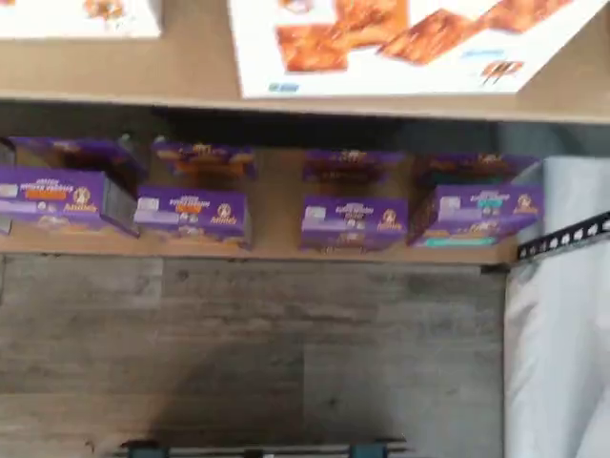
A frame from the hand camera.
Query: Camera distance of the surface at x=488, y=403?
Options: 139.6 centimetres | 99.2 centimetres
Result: 99.2 centimetres
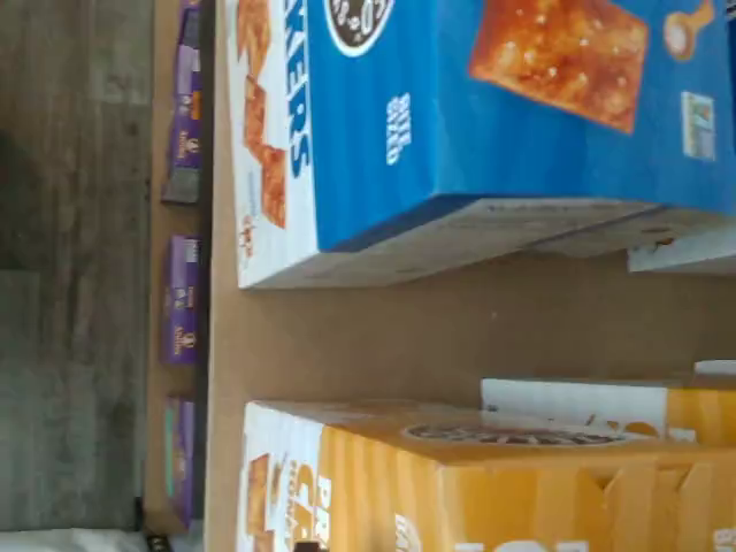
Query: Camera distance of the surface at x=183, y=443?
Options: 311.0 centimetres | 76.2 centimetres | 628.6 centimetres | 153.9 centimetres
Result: 76.2 centimetres
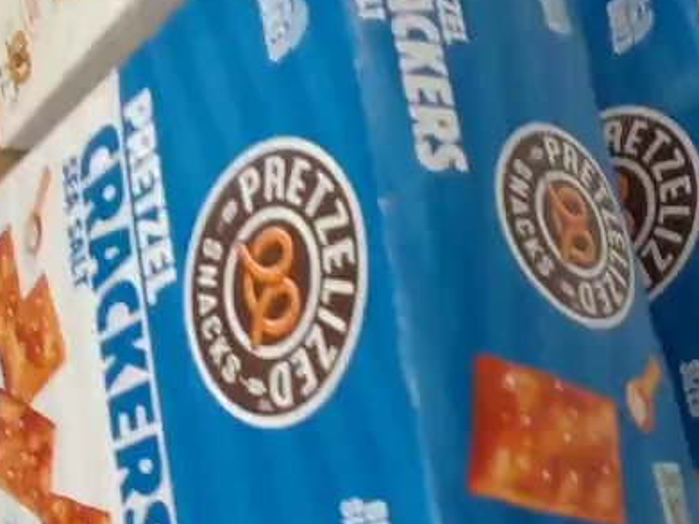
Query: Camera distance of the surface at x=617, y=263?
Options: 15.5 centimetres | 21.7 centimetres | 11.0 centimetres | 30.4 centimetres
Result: 21.7 centimetres
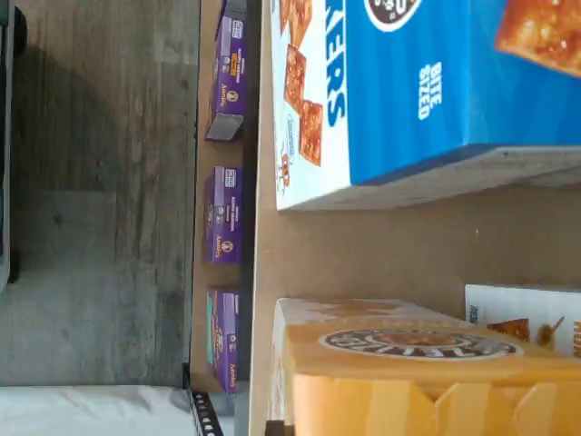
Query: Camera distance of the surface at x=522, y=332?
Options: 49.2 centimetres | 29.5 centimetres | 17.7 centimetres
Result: 29.5 centimetres
